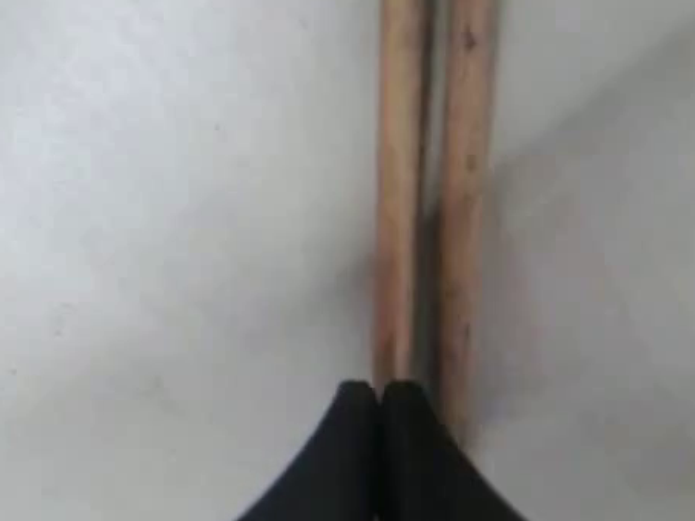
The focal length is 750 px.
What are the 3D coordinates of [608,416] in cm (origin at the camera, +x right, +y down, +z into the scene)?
(4.6, 2.7, 13.4)

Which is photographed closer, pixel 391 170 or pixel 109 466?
pixel 391 170

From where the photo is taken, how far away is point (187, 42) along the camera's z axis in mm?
114

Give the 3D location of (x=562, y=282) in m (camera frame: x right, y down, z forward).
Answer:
(0.035, 0.004, 0.124)

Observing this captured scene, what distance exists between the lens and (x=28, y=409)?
0.480 ft

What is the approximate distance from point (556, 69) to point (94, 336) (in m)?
0.091

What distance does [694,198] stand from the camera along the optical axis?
116mm

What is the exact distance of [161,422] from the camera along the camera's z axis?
0.144m

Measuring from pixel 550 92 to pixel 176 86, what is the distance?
0.186 ft

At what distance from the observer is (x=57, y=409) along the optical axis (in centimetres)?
14.6

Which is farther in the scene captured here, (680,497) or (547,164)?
(680,497)

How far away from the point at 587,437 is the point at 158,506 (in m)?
0.084

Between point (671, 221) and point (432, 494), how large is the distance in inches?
2.47

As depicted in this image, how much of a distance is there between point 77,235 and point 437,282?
0.062m

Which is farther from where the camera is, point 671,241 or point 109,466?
point 109,466

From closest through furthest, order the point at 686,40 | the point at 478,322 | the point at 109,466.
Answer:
the point at 686,40
the point at 478,322
the point at 109,466

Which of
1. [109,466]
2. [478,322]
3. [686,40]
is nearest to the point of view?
[686,40]

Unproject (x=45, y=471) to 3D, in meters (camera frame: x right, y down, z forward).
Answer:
(-0.060, 0.042, 0.152)

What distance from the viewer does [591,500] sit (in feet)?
0.466

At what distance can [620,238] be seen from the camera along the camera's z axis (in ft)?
0.392

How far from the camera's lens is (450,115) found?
0.113 meters

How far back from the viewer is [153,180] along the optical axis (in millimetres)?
124

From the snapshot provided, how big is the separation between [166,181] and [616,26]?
0.238 ft
